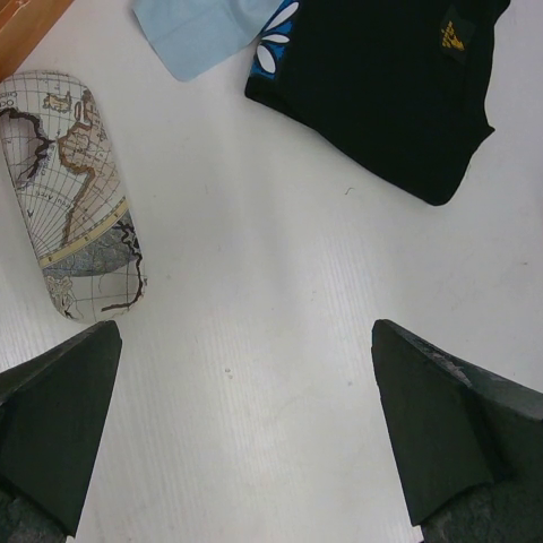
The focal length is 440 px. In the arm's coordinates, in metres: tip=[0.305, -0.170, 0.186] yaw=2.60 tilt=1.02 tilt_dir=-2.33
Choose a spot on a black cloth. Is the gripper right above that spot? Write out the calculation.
Black cloth: at (385, 76)
Where the gripper would land: (164, 321)
Offset right in the image: about 0.173 m
Offset up in the image: about 0.199 m
Image right, in the arm's axes = (cos(yaw), sin(yaw)) = (cos(2.60), sin(2.60)) = (-0.857, 0.516)
Image up, in the arm's axes = (-sin(yaw), cos(yaw)) = (-0.516, -0.857)
Move = offset right * image right + offset up * image up = 0.173 * (-0.857, 0.516) + 0.199 * (-0.516, -0.857) = (-0.251, -0.081) m
Target = tip + move = (0.305, -0.170) + (-0.251, -0.081) = (0.054, -0.251) m
Length of the move = sqrt((-0.251)^2 + (-0.081)^2) = 0.264 m
Lined up (within 0.02 m)? 0.264 >= 0.02, so no
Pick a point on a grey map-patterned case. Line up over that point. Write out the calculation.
Grey map-patterned case: at (58, 153)
Where the gripper would land: (164, 321)
Offset right in the image: about -0.070 m
Offset up in the image: about 0.099 m
Image right, in the arm's axes = (cos(yaw), sin(yaw)) = (cos(2.60), sin(2.60)) = (-0.857, 0.516)
Image up, in the arm's axes = (-sin(yaw), cos(yaw)) = (-0.516, -0.857)
Move = offset right * image right + offset up * image up = -0.070 * (-0.857, 0.516) + 0.099 * (-0.516, -0.857) = (0.009, -0.121) m
Target = tip + move = (0.305, -0.170) + (0.009, -0.121) = (0.314, -0.291) m
Length of the move = sqrt(0.009^2 + (-0.121)^2) = 0.121 m
Lined up before the move (within 0.02 m)? 0.121 >= 0.02, so no
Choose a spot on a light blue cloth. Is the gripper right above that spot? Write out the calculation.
Light blue cloth: at (194, 34)
Where the gripper would land: (164, 321)
Offset right in the image: about 0.017 m
Offset up in the image: about 0.213 m
Image right, in the arm's axes = (cos(yaw), sin(yaw)) = (cos(2.60), sin(2.60)) = (-0.857, 0.516)
Image up, in the arm's axes = (-sin(yaw), cos(yaw)) = (-0.516, -0.857)
Move = offset right * image right + offset up * image up = 0.017 * (-0.857, 0.516) + 0.213 * (-0.516, -0.857) = (-0.124, -0.174) m
Target = tip + move = (0.305, -0.170) + (-0.124, -0.174) = (0.181, -0.344) m
Length of the move = sqrt((-0.124)^2 + (-0.174)^2) = 0.214 m
Lined up (within 0.02 m)? 0.214 >= 0.02, so no
